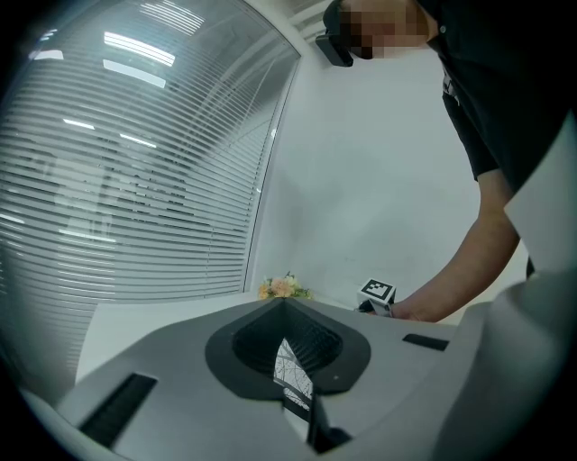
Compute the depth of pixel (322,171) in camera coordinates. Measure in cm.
It's 60.6 centimeters away.
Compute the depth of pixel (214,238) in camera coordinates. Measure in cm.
Its depth is about 44.1 centimeters.
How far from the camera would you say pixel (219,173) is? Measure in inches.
About 17.0 inches from the camera.
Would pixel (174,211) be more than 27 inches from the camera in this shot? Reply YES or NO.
NO
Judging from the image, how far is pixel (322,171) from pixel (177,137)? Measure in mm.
Close to 589 millimeters.
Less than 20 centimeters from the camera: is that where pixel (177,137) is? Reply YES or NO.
NO
